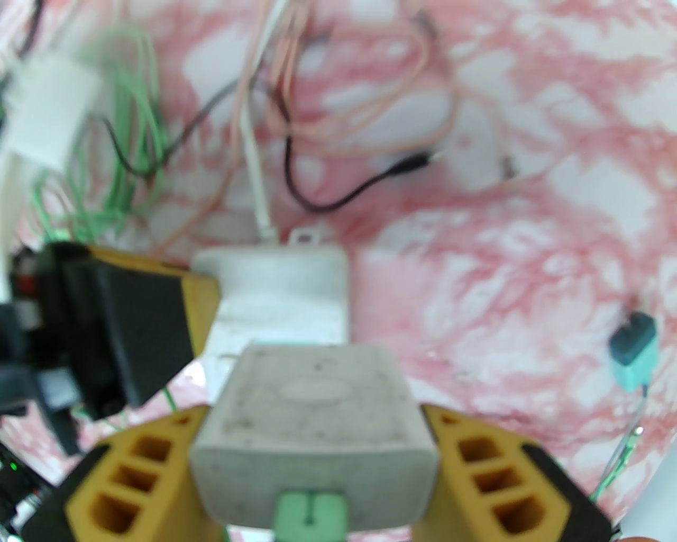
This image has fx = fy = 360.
the surface at (528, 325) to the plug located at (317, 391) depth separation:
10 cm
the surface at (339, 123) z distance from camera:
18 cm
measured depth of the surface at (300, 185):
19 cm
range the plug located at (317, 391) to the surface at (300, 185):
13 cm
camera-to-surface at (584, 359) distance:
18 cm
the surface at (355, 51) distance from viewpoint:
17 cm
the surface at (566, 384) to the surface at (85, 278) depth separation:
8 cm
